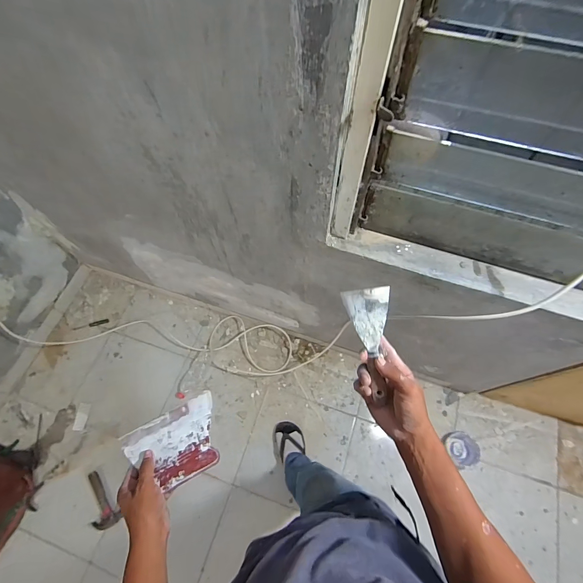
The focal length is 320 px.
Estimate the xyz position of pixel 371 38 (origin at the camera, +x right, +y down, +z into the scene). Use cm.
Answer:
(9.7, -30.8, 39.5)

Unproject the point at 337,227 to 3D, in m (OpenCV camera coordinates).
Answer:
(0.106, -0.146, 0.748)

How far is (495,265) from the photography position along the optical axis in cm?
74.7

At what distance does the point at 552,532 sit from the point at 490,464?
26.4 centimetres

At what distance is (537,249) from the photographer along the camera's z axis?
671mm

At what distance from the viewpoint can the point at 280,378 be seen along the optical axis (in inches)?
58.45

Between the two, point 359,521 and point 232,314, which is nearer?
point 359,521

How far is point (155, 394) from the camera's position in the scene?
1.46m

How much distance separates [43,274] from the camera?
4.804 feet

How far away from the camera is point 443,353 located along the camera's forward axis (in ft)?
3.51

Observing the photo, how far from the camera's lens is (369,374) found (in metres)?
0.48

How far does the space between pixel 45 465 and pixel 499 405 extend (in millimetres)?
1938

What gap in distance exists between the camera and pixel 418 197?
649 millimetres

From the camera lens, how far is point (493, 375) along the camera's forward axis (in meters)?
1.11

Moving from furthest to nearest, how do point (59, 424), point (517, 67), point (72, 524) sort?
point (59, 424)
point (72, 524)
point (517, 67)

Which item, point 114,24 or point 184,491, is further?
point 184,491

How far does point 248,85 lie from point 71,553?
163.2 centimetres

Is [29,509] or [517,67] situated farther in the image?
[29,509]

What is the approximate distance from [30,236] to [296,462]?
55.51 inches

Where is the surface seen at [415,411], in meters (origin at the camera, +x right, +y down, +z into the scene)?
(0.170, 0.165, 0.445)

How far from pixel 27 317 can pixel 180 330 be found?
64.9 centimetres

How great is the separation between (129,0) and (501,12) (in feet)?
1.55

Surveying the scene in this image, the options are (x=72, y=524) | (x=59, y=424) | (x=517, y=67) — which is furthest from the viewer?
(x=59, y=424)
